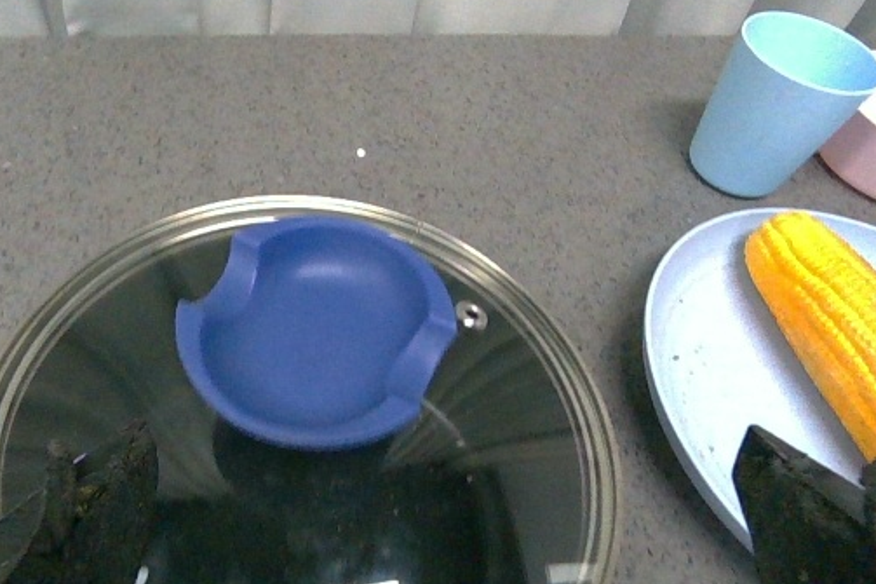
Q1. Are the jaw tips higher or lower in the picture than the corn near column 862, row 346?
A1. In the picture, the jaw tips appear lower than the corn near column 862, row 346.

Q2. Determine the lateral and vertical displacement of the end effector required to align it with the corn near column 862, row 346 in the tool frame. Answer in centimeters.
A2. Go 19.4 centimeters right and 8.2 centimeters down.

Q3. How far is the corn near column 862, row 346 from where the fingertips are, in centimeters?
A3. It's 26.8 centimeters.

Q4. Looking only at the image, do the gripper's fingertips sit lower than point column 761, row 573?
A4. No.

